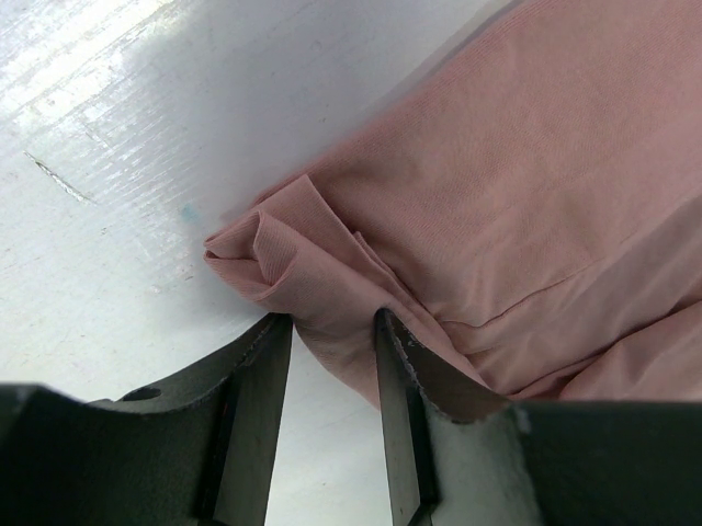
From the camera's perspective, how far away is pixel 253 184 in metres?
0.12

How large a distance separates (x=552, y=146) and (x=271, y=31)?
0.09 m

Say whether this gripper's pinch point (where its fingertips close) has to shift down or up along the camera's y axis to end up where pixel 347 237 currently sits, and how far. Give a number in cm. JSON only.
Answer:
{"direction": "up", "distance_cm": 2.7}

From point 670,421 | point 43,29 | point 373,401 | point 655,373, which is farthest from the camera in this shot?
point 655,373

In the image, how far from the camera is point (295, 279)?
12.6 centimetres

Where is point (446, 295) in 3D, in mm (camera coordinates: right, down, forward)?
(35, 11, 153)

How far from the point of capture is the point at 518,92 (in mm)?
125

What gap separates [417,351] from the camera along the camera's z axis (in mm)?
102

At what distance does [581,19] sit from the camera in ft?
0.39

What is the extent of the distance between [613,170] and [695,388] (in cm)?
15.1

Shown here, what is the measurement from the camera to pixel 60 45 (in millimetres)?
97

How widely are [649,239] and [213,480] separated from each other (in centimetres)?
17.9

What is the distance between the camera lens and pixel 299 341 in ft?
0.54

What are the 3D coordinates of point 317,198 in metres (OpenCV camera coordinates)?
(-0.009, -0.020, 0.126)

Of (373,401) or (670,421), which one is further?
(373,401)

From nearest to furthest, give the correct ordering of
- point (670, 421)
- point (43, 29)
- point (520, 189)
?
point (670, 421), point (43, 29), point (520, 189)

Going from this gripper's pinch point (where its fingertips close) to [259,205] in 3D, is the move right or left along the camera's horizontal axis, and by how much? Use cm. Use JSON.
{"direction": "left", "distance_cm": 2.1}

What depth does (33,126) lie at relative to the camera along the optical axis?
0.10m

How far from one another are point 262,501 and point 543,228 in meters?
0.12

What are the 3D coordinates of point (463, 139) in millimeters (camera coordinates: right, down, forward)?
(34, -38, 129)

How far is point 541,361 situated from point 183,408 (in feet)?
0.58

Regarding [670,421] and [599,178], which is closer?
[670,421]

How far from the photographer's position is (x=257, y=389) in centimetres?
9.8

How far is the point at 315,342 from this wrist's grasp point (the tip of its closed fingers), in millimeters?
11

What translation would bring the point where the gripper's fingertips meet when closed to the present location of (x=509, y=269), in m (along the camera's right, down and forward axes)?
(0.064, -0.017, 0.007)
